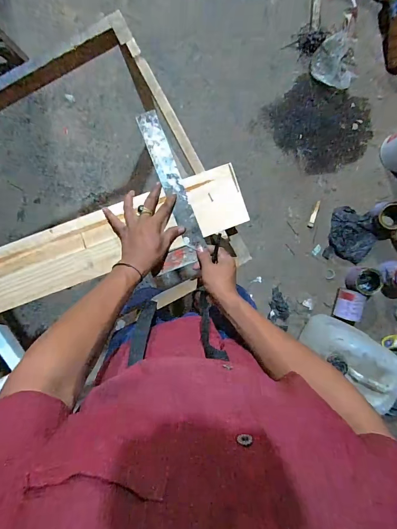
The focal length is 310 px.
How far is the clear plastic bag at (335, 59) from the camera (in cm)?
130.1
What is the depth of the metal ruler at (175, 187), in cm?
61.0
